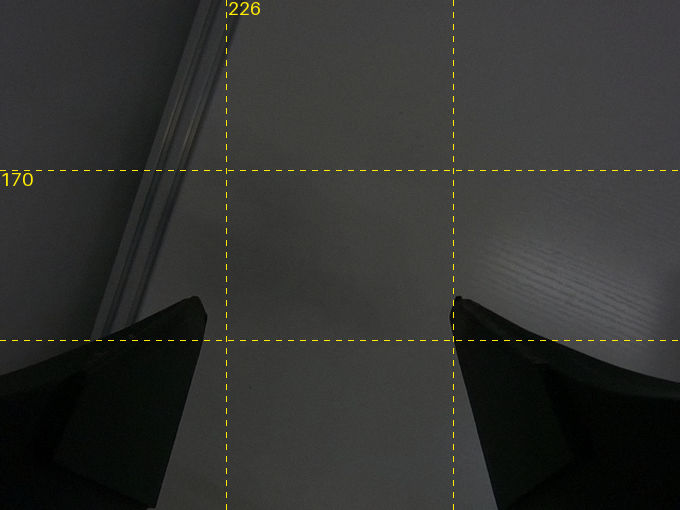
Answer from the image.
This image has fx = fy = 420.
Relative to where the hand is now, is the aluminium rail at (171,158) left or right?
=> Left, judging by the image.
